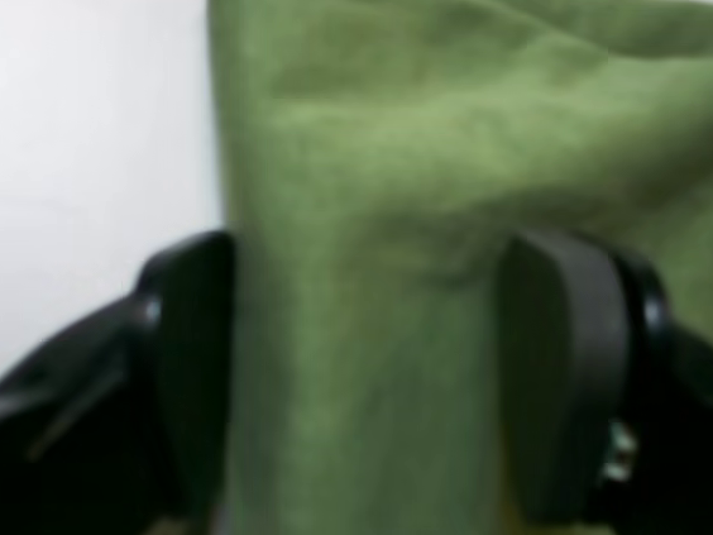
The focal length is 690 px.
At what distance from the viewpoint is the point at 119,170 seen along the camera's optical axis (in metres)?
0.133

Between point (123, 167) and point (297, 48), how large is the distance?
0.131ft

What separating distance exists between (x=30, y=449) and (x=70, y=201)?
7.0 centimetres

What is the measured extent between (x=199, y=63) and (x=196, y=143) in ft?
0.055

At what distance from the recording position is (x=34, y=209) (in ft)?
0.414

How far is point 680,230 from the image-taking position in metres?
0.151

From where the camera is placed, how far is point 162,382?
85mm

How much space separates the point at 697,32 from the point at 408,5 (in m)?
0.079

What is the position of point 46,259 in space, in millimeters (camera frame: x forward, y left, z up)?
(125, 55, 1)

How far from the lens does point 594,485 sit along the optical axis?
0.279 feet

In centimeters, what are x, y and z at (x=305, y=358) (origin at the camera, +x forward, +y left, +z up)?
(10.9, 0.8, -1.5)

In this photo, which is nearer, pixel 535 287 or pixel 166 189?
pixel 535 287

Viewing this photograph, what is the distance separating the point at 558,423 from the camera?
8.3 cm

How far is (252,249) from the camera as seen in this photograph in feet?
0.380

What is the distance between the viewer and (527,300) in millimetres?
100

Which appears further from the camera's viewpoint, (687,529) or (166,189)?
(166,189)

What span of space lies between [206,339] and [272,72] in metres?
0.050

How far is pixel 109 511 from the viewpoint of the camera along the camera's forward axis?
0.083 meters

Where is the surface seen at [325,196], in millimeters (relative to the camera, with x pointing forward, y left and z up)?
(114, 5, 11)

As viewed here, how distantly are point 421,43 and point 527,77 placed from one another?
0.079 feet
